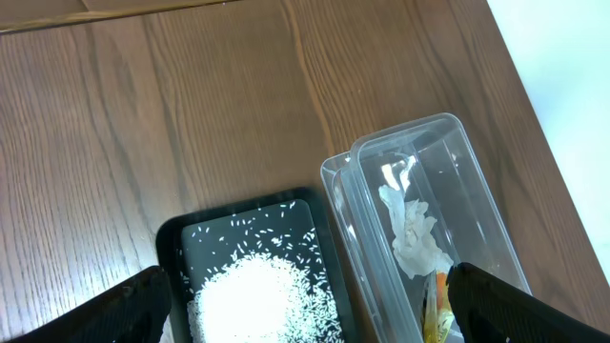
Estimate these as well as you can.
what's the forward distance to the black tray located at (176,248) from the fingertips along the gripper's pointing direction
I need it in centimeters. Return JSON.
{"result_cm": 21.5}
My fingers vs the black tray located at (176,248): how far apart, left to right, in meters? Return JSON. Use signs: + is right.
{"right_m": -0.153}
